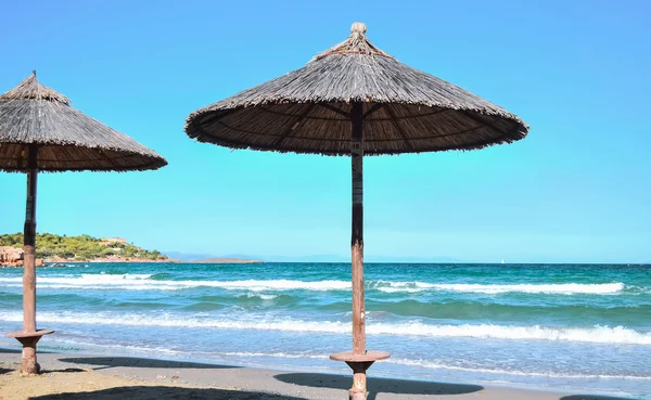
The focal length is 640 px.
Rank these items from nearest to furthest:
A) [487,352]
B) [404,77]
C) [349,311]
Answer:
[404,77] < [487,352] < [349,311]

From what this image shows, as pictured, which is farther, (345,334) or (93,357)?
(345,334)

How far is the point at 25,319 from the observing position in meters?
7.58

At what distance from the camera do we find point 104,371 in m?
8.53

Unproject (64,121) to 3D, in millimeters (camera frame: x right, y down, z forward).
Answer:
(-2877, -861, 7078)

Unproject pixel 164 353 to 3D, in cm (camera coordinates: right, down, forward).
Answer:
(-262, 251, 1045)

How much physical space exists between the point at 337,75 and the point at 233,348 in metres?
7.23

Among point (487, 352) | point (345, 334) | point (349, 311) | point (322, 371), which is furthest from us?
point (349, 311)

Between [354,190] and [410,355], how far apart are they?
564cm

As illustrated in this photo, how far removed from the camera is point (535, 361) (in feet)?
31.7

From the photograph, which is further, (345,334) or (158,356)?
(345,334)

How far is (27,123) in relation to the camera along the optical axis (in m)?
6.78

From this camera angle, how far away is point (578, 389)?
775 centimetres

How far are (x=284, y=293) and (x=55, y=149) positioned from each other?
16.4 m

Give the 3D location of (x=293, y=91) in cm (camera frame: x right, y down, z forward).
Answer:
(-23, -79, 468)

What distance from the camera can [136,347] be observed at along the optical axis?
36.7ft

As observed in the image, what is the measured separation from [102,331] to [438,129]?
9831 mm

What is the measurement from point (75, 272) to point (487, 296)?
1428 inches

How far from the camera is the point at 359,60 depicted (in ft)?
16.8

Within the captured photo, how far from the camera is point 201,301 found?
19.9m

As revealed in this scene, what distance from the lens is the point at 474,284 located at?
30.8 m

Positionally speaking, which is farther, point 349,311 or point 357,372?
point 349,311

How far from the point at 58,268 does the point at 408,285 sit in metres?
37.3
